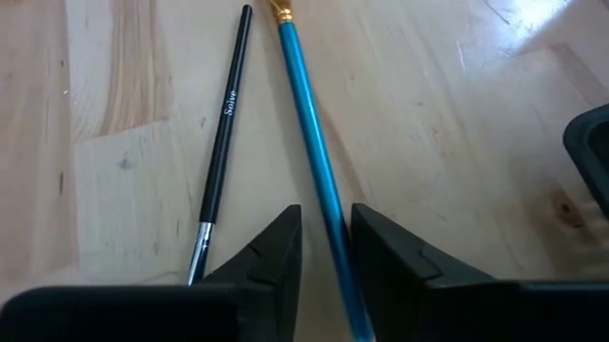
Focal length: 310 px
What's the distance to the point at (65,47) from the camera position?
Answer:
The point at (65,47) sits about 0.14 metres away.
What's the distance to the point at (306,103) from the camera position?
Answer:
The point at (306,103) sits about 0.12 metres away.
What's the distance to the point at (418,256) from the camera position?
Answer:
The point at (418,256) sits about 0.07 metres away.
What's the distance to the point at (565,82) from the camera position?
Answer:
The point at (565,82) sits about 0.14 metres away.
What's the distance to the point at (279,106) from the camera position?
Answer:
The point at (279,106) sits about 0.13 metres away.
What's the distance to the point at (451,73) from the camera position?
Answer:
The point at (451,73) sits about 0.14 metres away.
